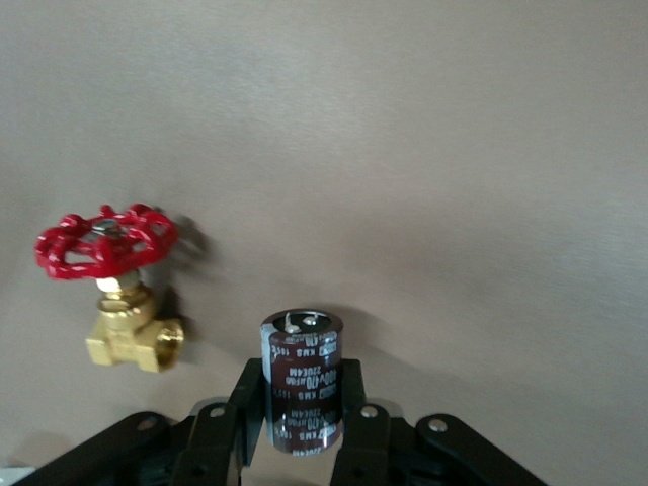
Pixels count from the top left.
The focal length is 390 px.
Is the gap between the camera and the spot at pixel [80, 90] smaller than 20 in? yes
How distant is the spot at pixel [566, 155] from the spot at pixel [180, 266]? approximately 6.8 in
I'd like the distance from the camera to the spot at pixel [68, 360]. approximately 8.3 in
Which has the lower depth value, the spot at pixel [566, 155] or the spot at pixel [174, 146]? the spot at pixel [566, 155]
